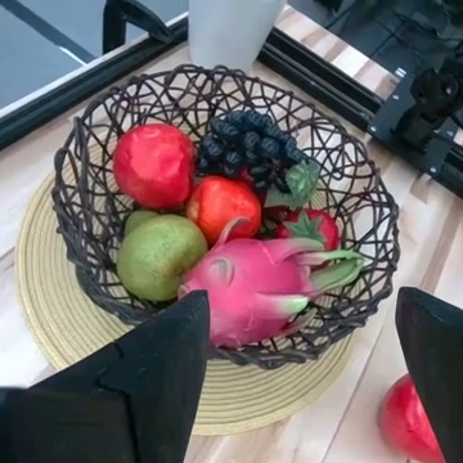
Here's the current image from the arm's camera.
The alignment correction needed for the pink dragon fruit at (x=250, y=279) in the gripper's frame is 1 in to the left and 3 in down.
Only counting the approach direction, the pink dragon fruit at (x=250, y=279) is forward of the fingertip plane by 8 in.
